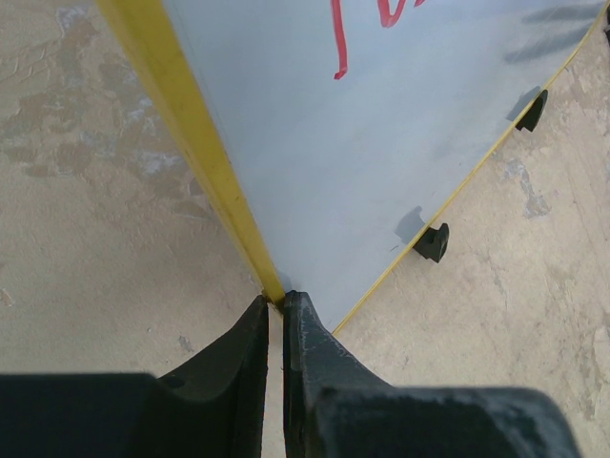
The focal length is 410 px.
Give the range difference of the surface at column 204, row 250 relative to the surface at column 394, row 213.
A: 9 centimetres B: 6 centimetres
B: 6 centimetres
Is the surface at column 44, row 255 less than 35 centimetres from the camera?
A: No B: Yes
B: Yes
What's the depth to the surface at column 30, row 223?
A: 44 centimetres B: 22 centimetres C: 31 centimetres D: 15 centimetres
B: 22 centimetres
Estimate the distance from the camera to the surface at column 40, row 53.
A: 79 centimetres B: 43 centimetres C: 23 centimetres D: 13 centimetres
C: 23 centimetres
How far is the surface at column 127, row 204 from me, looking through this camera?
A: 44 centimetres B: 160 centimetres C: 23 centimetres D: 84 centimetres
C: 23 centimetres
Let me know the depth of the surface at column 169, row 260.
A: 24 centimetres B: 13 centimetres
A: 24 centimetres
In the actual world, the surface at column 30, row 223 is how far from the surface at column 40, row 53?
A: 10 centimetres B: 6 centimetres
A: 10 centimetres
